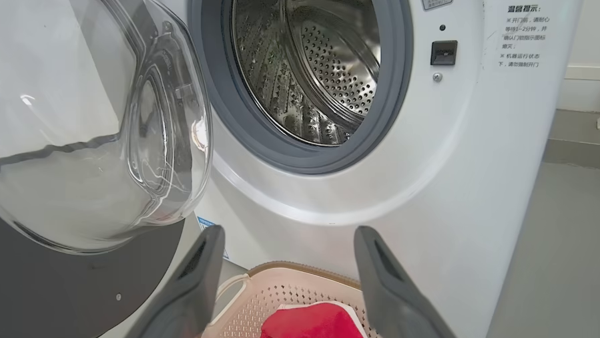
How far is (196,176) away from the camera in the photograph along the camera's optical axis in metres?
0.346

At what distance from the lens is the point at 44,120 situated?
222 mm

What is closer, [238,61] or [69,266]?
[69,266]

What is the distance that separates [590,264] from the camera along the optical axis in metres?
0.623

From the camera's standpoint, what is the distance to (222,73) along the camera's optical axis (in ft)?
1.650

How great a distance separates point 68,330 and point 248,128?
0.353 metres

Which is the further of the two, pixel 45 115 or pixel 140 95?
pixel 140 95

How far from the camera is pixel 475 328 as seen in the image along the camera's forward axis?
41.1 cm

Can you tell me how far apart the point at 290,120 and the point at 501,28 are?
368 millimetres

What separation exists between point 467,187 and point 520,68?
0.387ft

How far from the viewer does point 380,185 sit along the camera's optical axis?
1.357 feet

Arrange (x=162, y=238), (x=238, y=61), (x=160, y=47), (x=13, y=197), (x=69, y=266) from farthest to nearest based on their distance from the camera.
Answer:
(x=238, y=61) > (x=162, y=238) > (x=160, y=47) > (x=69, y=266) > (x=13, y=197)

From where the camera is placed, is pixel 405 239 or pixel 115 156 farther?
pixel 405 239

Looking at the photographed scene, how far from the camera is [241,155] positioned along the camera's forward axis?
0.547 meters

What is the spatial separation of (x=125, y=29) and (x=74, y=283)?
0.227 meters

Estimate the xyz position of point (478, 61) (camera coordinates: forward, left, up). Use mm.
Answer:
(285, -148, 89)

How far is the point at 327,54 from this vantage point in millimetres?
636

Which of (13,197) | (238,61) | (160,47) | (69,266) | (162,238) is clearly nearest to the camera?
(13,197)

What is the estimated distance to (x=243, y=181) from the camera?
572 mm

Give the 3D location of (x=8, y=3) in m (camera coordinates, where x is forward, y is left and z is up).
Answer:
(0.209, 0.201, 0.115)

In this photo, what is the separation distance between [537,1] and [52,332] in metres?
0.443

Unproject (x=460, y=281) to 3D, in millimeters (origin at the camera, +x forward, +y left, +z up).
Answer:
(391, -188, -133)

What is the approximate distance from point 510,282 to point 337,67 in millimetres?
508
